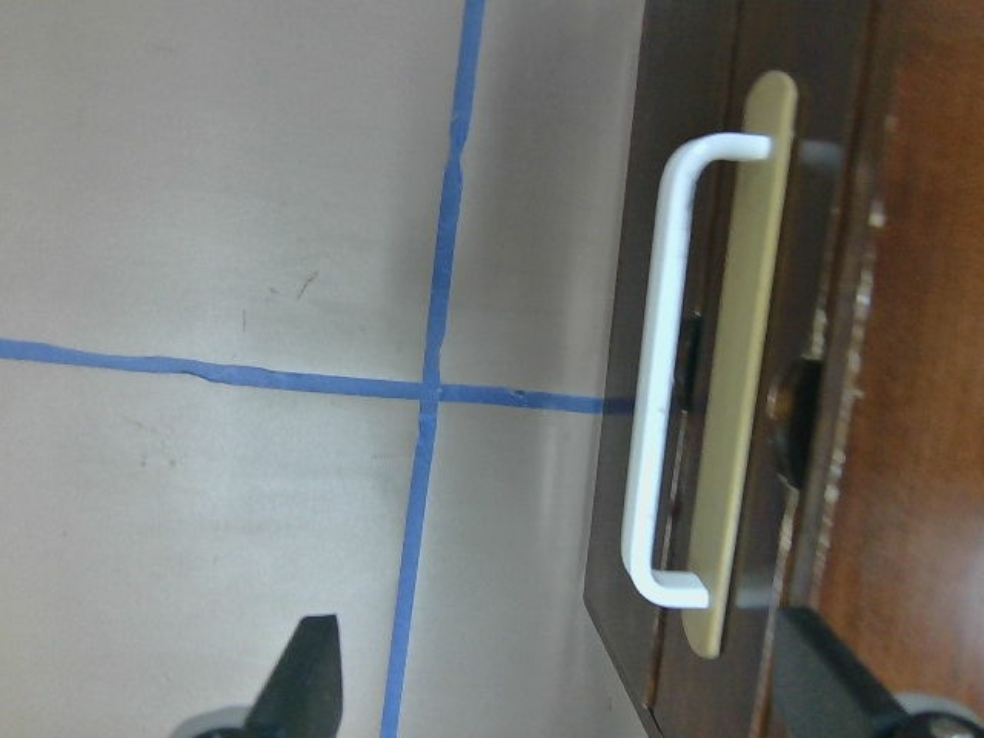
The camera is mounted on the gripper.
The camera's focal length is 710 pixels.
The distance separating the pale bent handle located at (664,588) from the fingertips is 114 millimeters.
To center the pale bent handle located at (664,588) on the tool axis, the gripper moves 49 millimeters to the right and 33 millimeters down.
